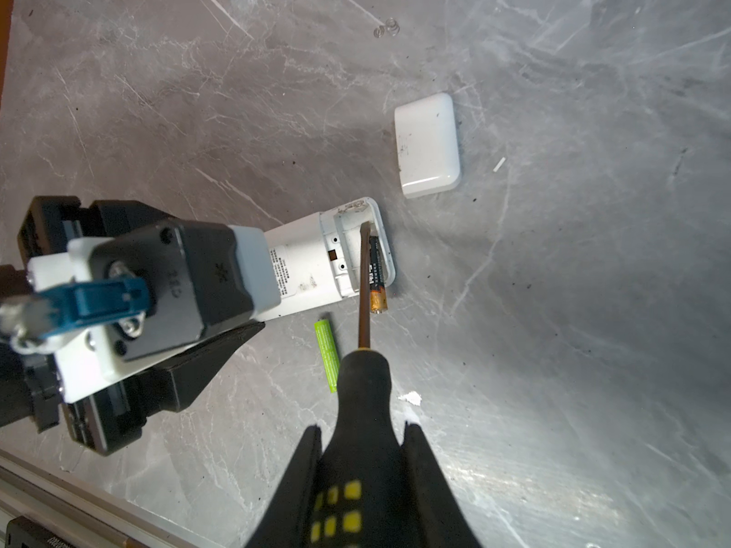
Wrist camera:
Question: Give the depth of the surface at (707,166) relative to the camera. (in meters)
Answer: 0.140 meters.

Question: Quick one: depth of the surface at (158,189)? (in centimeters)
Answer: 29.0 centimeters.

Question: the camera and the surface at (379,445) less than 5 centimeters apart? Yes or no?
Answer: No.

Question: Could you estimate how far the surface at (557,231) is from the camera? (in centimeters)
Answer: 16.1 centimeters.

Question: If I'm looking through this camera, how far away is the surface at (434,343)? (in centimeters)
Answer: 18.2 centimeters.

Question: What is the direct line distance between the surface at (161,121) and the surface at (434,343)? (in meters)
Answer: 0.320 meters.

